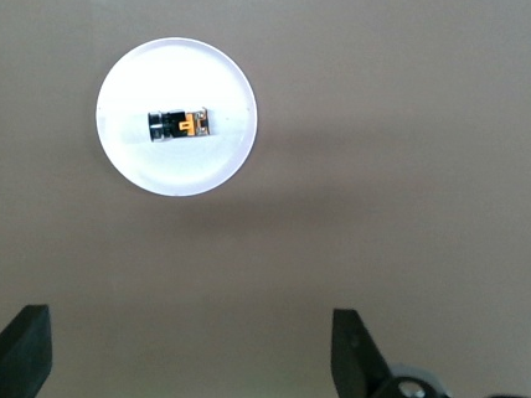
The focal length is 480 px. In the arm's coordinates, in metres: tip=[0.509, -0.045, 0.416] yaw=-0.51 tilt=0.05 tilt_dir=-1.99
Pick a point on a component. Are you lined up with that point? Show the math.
Component: pixel (176, 124)
Spot straight below the gripper: (213, 139)
Error right in the image ≈ -0.041 m
Error up in the image ≈ 0.020 m
Image right, in the arm's axes = (cos(yaw), sin(yaw)) = (cos(-0.51), sin(-0.51)) = (0.873, -0.488)
Image up, in the arm's axes = (-sin(yaw), cos(yaw)) = (0.488, 0.873)
Move = error right × image right + error up × image up = -0.041 × (0.873, -0.488) + 0.020 × (0.488, 0.873) = (-0.026, 0.037) m
New position = tip + move = (0.509, -0.045) + (-0.026, 0.037) = (0.483, -0.008) m
Distance to move = √((-0.026)² + 0.037²) = 0.045 m
Lined up (within 0.02 m)? 0.045 ≥ 0.02, so no
